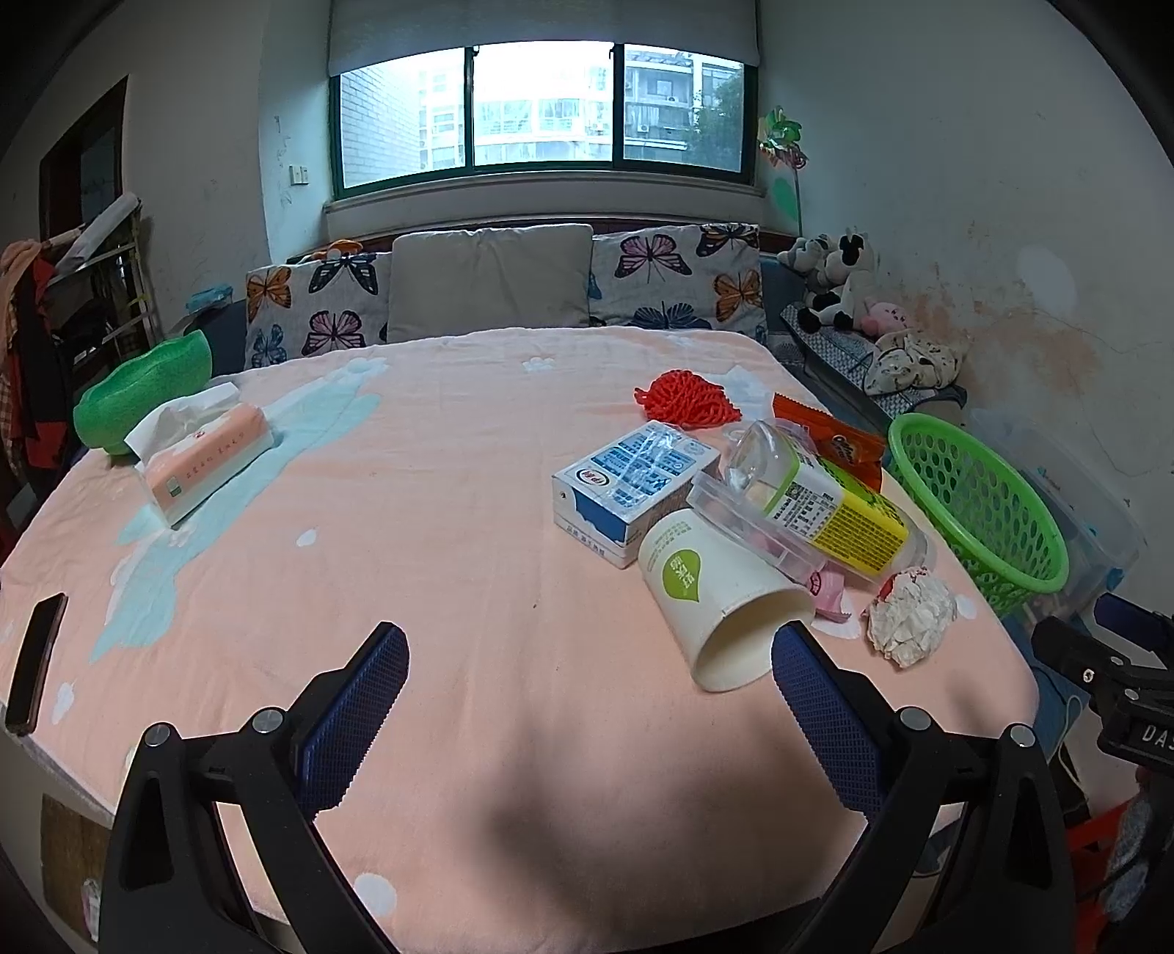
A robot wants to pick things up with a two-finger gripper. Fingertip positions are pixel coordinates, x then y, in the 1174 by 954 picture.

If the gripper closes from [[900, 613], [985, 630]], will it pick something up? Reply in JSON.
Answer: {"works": false, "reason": "finger_hits_object"}

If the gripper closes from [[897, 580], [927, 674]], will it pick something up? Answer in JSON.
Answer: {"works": false, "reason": "blocked"}

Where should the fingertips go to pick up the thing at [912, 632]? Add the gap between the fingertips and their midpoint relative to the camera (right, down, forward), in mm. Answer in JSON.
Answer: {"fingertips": [[858, 611], [954, 628]], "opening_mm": 77, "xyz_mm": [197, 73, 216]}

